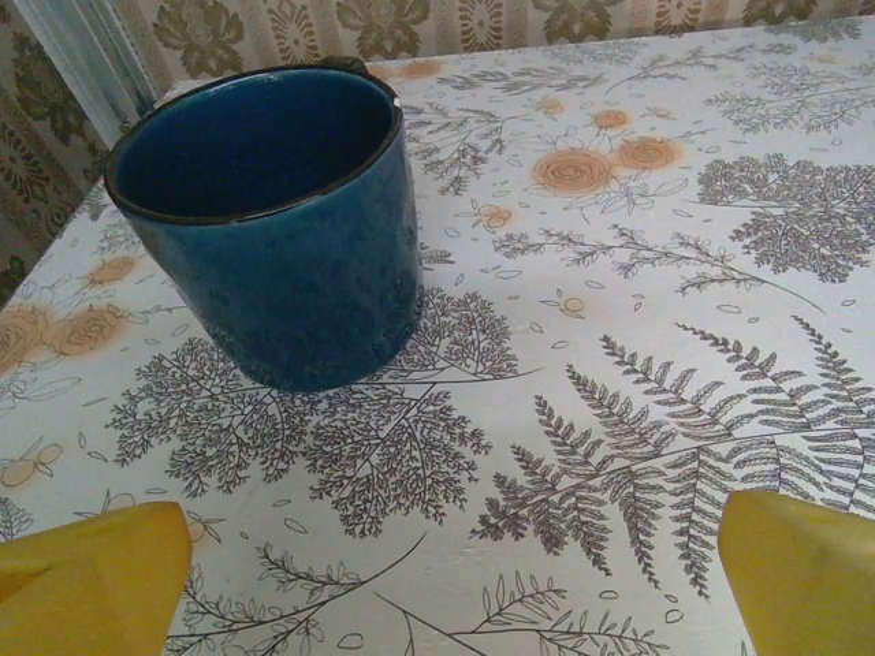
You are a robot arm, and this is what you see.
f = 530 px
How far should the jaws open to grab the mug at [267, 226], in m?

0.080

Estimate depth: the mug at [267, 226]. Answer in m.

0.137

